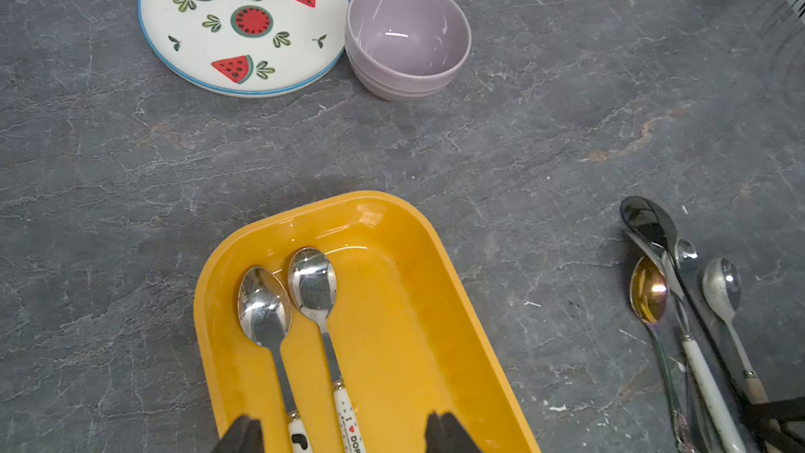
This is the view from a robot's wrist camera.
Q: Quick one: fingertip distance to the smaller spoon at 646,284, in mm? Digits only.
A: 361
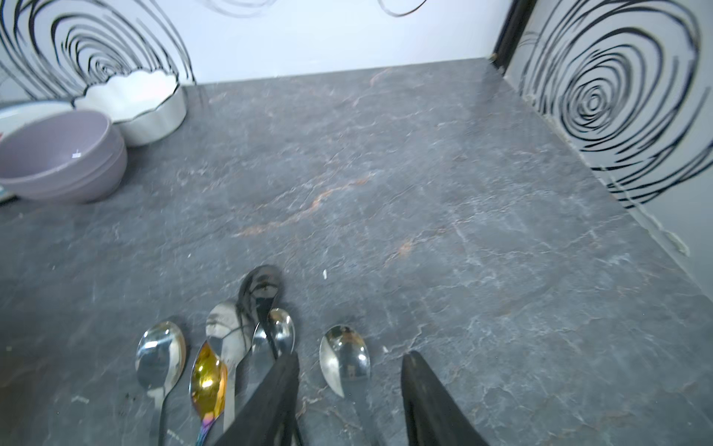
Q: Quick one: fingertip distance to the steel spoon at 209,375, in mm? Digits only.
A: 148
